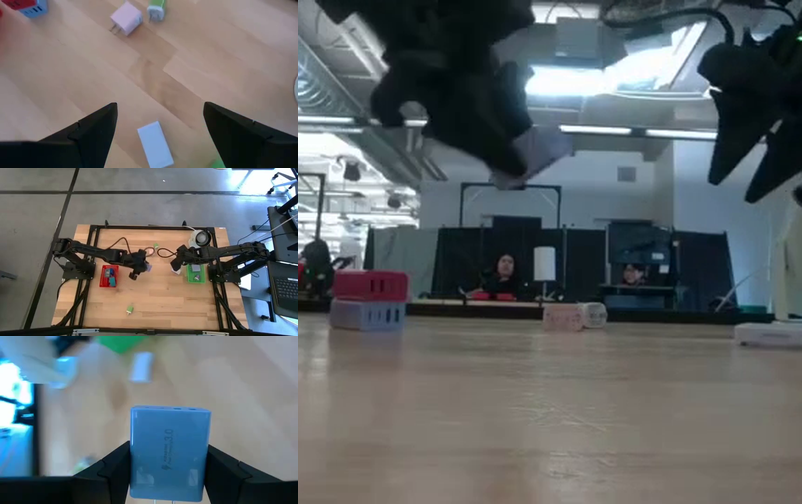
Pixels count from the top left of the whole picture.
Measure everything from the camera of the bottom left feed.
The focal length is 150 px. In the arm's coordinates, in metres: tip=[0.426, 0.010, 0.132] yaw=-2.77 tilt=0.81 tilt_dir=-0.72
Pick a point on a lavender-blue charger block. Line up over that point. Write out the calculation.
Lavender-blue charger block: pixel (170, 453)
Spot straight below the gripper: (164, 447)
Error right in the picture: about 0.011 m
Error up in the picture: about -0.007 m
Picture right, in the arm's axes = (cos(yaw), sin(yaw)) = (cos(-2.77), sin(-2.77)) = (-0.932, -0.363)
Picture up, in the arm's axes = (-sin(yaw), cos(yaw)) = (0.363, -0.932)
Move = error right * picture right + error up * picture up = 0.011 * (-0.932, -0.363) + (-0.007) * (0.363, -0.932) = (-0.013, 0.003) m
Goal = tip + move = (0.426, 0.010) + (-0.013, 0.003) = (0.413, 0.013) m
Length of the move = sqrt((-0.013)^2 + 0.003^2) = 0.013 m
Already lined up (within 0.02 m)? 0.013 < 0.02, so yes
